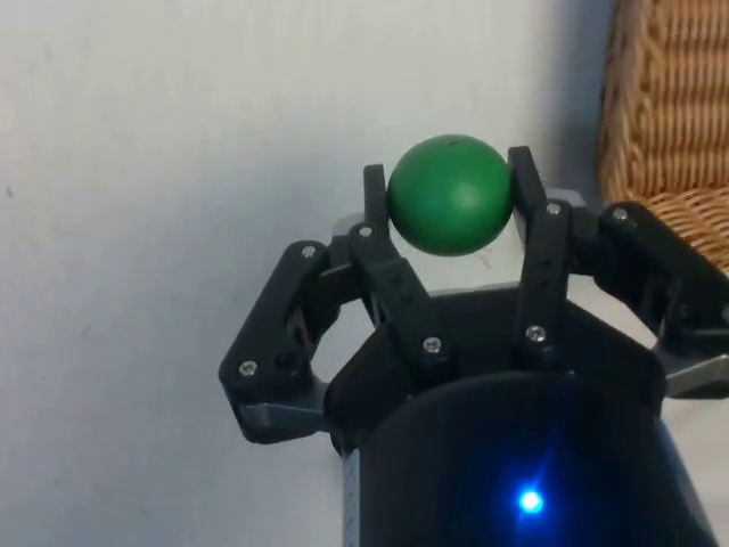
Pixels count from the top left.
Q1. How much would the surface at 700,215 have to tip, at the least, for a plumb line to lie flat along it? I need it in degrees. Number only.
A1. 32

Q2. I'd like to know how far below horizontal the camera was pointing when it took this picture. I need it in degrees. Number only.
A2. 64

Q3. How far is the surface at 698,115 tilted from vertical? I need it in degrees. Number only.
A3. 86

